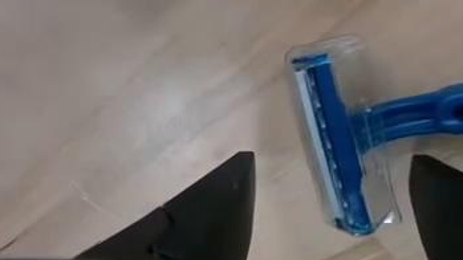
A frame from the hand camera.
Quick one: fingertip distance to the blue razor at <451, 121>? About 3.3 cm
